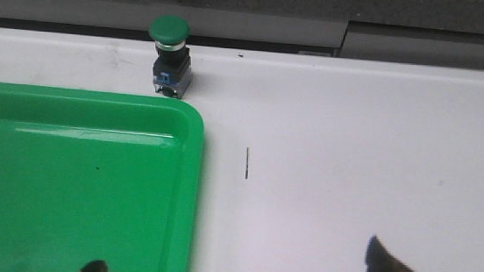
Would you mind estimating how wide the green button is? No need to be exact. 4 cm.
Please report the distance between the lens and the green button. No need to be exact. 40 cm.
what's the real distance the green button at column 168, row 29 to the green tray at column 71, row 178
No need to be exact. 16 cm.
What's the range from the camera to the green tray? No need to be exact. 39 cm.
